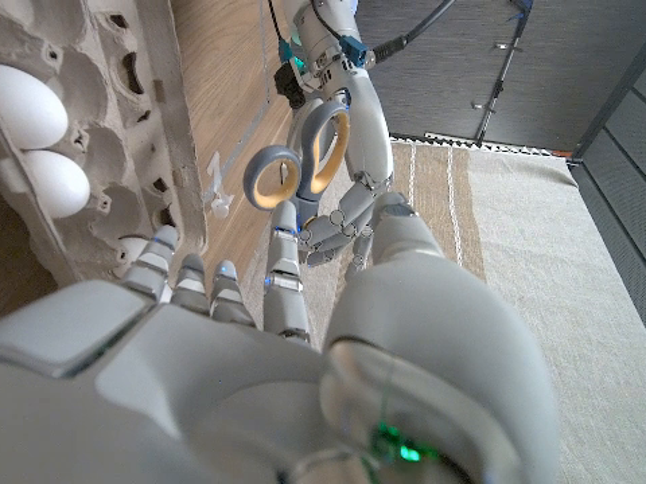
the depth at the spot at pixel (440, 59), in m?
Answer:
1.873 meters.
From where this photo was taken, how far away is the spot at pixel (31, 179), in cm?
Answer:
15.0 centimeters.
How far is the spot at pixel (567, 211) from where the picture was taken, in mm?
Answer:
859 millimeters.
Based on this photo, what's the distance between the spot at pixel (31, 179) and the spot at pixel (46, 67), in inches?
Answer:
2.8 inches.
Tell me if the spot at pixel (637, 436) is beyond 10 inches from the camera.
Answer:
Yes.
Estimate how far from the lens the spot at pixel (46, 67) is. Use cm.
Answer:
17.0 centimeters.
